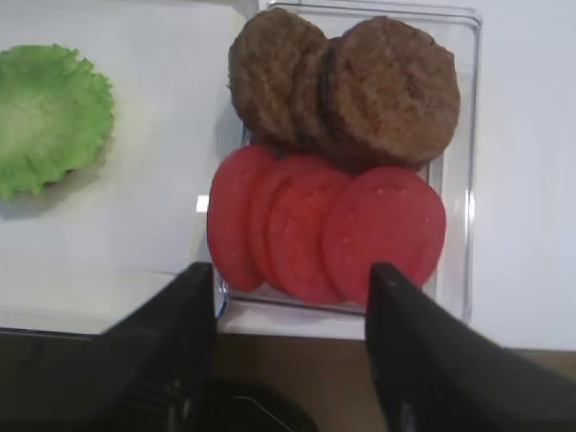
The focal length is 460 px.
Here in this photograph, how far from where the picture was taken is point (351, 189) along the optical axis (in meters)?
0.257

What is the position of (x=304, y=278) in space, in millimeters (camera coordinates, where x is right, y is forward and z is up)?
(9, 256, -35)

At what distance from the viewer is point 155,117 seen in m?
0.327

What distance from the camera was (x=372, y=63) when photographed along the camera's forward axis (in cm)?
25.8

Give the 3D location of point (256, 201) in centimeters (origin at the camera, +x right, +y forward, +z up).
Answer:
(-1.7, 25.2, 0.8)

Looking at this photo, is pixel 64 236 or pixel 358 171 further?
pixel 64 236

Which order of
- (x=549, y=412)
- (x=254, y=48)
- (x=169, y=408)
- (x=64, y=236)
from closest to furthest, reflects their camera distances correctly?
1. (x=549, y=412)
2. (x=169, y=408)
3. (x=254, y=48)
4. (x=64, y=236)

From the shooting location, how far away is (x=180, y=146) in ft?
1.054

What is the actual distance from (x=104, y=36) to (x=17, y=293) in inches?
7.42

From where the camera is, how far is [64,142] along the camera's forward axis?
0.305m

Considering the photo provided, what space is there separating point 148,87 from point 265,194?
14.2 cm

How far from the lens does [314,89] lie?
0.268 m

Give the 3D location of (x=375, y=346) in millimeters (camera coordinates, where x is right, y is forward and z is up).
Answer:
(21, 111, -31)

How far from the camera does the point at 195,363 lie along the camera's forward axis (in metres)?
0.104

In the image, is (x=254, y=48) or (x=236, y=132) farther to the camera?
(x=236, y=132)

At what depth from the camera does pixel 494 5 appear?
330mm

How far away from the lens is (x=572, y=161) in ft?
0.987

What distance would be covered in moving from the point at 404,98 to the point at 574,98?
0.437 feet

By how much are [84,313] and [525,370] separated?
27.5 cm

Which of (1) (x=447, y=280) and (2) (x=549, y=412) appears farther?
(1) (x=447, y=280)

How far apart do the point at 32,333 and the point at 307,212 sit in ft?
0.568

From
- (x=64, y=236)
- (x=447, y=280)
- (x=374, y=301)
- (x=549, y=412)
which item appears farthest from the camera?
(x=64, y=236)

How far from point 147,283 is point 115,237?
0.128 ft
